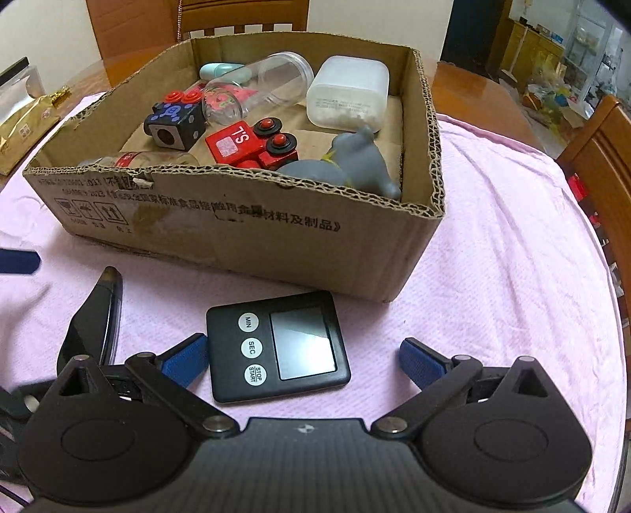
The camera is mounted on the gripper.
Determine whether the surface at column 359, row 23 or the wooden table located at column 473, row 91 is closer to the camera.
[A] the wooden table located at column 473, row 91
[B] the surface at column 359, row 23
A
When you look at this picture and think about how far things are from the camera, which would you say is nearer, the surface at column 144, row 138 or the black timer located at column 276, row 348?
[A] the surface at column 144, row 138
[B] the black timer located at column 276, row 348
B
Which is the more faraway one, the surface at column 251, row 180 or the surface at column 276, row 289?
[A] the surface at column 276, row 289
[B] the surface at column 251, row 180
A
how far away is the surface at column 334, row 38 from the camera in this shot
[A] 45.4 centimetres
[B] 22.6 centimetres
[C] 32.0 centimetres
B
